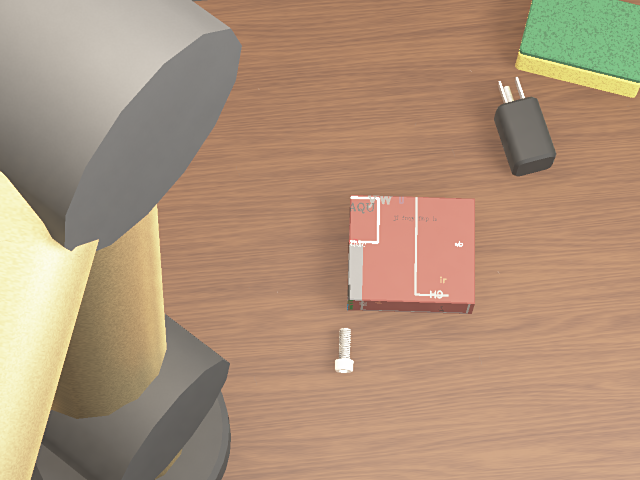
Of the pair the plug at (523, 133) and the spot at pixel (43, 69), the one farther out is the plug at (523, 133).
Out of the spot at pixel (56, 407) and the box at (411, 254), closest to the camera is the spot at pixel (56, 407).
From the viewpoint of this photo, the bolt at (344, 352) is 1130 millimetres away.
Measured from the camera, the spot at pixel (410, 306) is 1135 millimetres away.
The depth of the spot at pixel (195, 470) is 1077 millimetres.
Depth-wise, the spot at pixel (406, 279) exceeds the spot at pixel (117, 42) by 562 millimetres.
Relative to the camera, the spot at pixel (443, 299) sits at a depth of 1125 millimetres.
